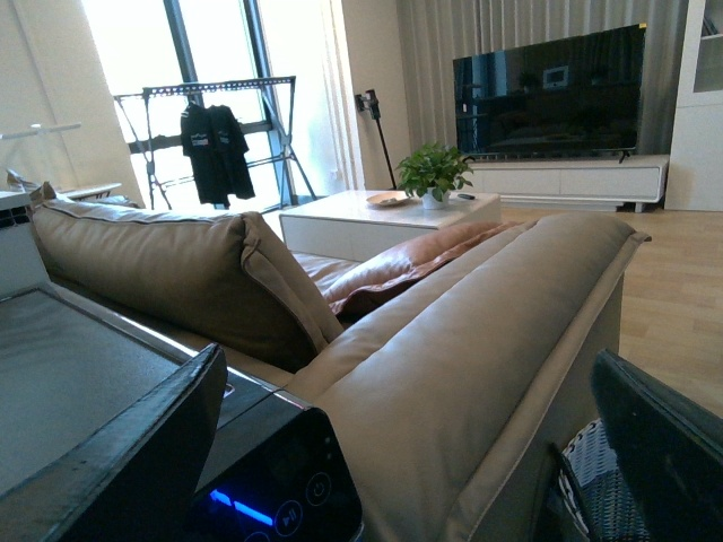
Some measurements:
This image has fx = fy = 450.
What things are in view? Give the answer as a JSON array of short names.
["sofa", "cushions", "television", "TV stand", "coffee table", "potted plant", "drying rack", "black T-shirt", "window", "curtains", "woven basket", "black touch panel"]
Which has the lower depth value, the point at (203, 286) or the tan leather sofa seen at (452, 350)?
Pretty sure it's the tan leather sofa seen at (452, 350).
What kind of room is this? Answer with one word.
Lounge
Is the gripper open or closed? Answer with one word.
Open
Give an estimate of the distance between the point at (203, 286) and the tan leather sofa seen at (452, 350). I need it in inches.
My estimate is 14.1 inches.
